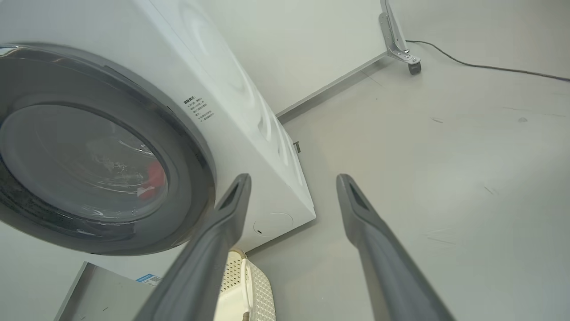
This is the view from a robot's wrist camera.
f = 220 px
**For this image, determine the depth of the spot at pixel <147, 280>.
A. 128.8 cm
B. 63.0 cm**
B

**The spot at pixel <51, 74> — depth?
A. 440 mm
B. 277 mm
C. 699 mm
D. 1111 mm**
B

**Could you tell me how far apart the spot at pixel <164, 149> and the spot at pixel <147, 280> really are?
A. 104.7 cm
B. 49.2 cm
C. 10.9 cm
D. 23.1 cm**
B

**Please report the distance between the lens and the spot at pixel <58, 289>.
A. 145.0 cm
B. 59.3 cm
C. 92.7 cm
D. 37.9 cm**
C

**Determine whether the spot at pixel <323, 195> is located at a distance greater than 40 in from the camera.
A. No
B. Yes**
A

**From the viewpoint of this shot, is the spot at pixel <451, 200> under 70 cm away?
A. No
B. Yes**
B

